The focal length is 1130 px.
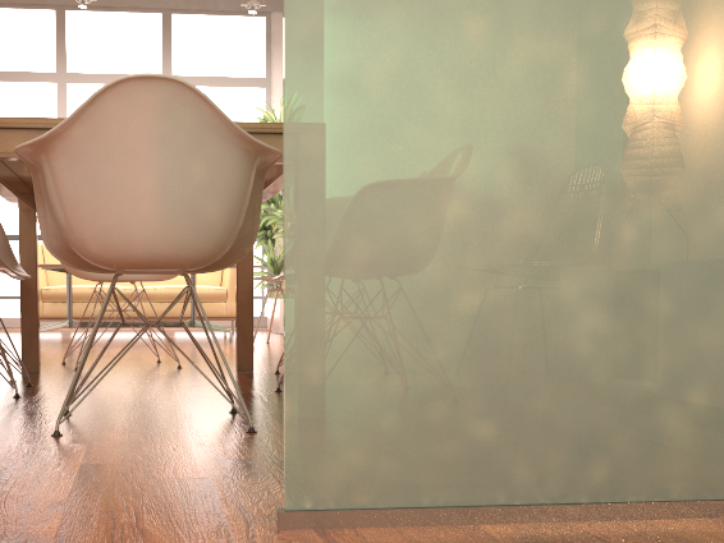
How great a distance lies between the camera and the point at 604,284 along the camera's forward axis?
5.72 feet

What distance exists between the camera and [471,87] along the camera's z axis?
1.71 meters

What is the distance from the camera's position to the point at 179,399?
3698 millimetres

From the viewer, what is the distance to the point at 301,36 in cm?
166

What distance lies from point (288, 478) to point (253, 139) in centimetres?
134

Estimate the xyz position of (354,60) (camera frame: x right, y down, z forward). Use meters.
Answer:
(-0.01, -0.30, 1.67)

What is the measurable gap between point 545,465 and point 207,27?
1014 centimetres

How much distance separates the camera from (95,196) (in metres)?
2.75

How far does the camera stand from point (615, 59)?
1752 mm

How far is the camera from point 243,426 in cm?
295

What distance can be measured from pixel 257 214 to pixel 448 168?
5.18 feet

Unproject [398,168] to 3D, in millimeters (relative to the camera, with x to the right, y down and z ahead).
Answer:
(52, -149, 1685)

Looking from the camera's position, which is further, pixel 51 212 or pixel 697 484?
pixel 51 212

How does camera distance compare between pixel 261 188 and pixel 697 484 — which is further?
pixel 261 188

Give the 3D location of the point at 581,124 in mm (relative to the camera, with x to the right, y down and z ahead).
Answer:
(325, -216, 1740)

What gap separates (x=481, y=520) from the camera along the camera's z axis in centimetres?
169

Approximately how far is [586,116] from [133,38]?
32.8 feet

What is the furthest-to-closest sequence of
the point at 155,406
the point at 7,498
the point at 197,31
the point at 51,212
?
the point at 197,31 > the point at 155,406 > the point at 51,212 > the point at 7,498

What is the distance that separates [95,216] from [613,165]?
4.75 feet

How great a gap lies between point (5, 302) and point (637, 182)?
9.94 m

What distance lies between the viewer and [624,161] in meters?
1.75

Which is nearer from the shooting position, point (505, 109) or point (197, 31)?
point (505, 109)

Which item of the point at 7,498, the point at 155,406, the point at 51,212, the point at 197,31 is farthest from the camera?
the point at 197,31
